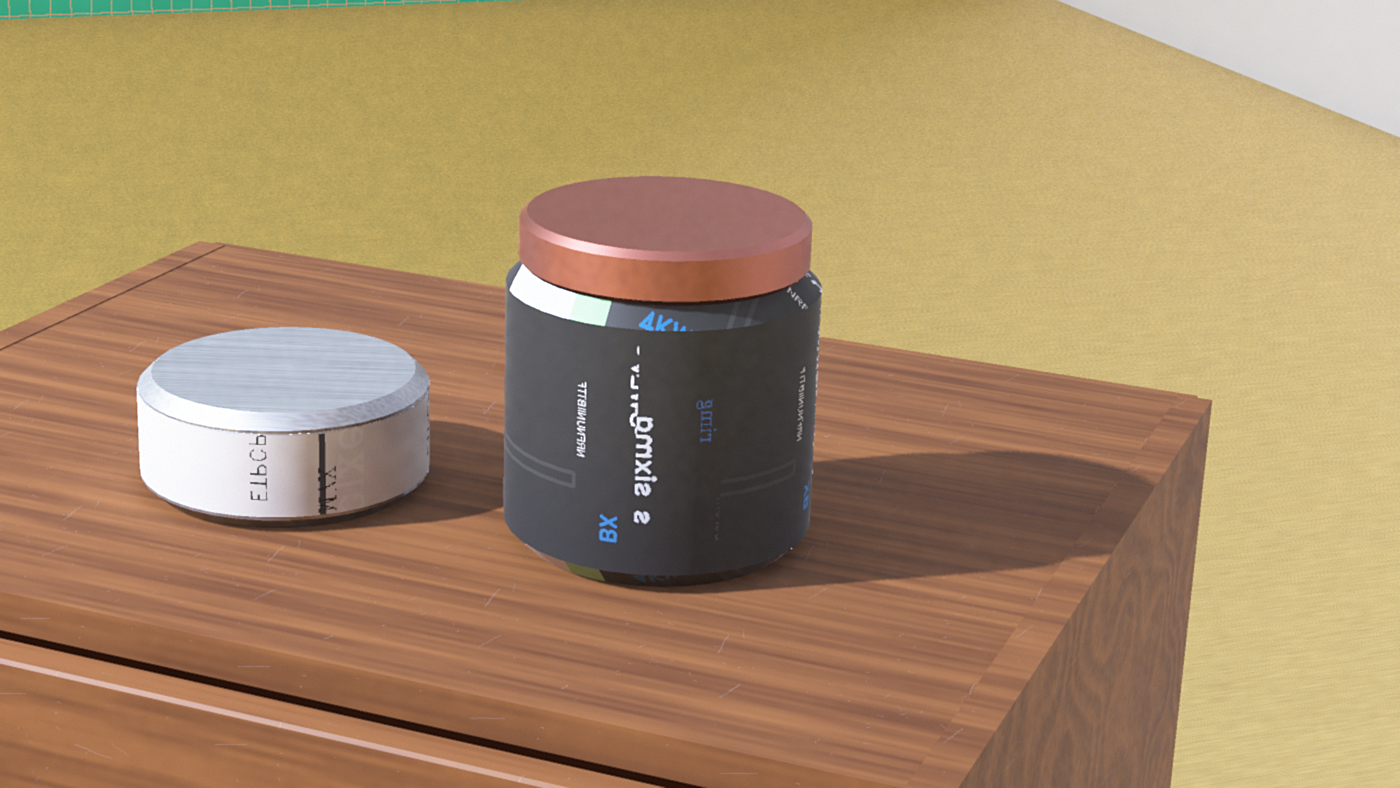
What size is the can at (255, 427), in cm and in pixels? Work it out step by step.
Real size ≈ 8.3 cm
Opposite edges: (139, 427), (429, 427)
Size in pixels = 429 - 139 = 290 px
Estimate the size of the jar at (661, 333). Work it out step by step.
Real size ≈ 11.9 cm
Opposite edges: (651, 585), (668, 177)
Size in pixels = sqrt((668 - 651)^2 + (585 - 177)^2) = 408 px
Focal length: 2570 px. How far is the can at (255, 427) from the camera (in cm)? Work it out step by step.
Depth = focal length * real size / size in pixels = 2570 * 8.3 / 290 = 73.6 cm
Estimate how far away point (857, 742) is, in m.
0.620
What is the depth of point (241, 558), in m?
0.711
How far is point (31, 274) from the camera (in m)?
2.519
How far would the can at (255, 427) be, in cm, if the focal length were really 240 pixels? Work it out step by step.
Depth = focal length * real size / size in pixels = 240 * 8.3 / 290 = 6.9 cm
